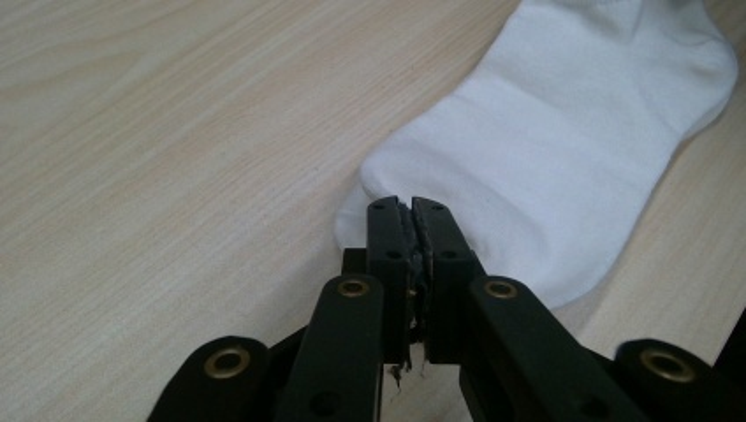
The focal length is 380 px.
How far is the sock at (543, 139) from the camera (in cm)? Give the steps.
Real size ≈ 8.3 cm
Edges: (462, 83), (641, 208)
Size in pixels = √((641 - 462)² + (208 - 83)²) = 218 px
Distance = focal length × real size / size in pixels = 380 × 8.3 / 218 = 14.5 cm
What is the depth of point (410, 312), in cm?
8.2
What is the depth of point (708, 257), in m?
0.14
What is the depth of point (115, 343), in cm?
11.7
